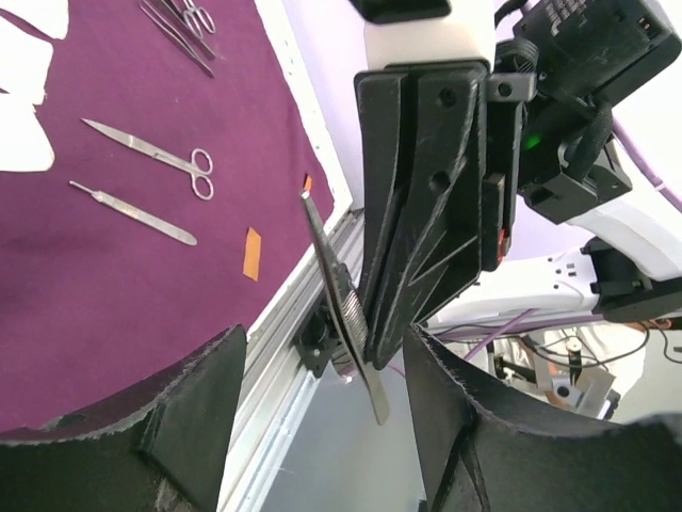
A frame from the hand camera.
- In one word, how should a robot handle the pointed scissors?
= Carefully
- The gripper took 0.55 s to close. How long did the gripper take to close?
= It took 0.55 s to close.
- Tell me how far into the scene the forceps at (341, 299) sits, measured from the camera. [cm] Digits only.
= 16.1
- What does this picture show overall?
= A black robot gripper on a white arm holds a pair of metal tweezers beside a purple-covered table with scissors and other metal instruments laid out on it.
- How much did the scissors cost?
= The photo can't tell me what they cost.
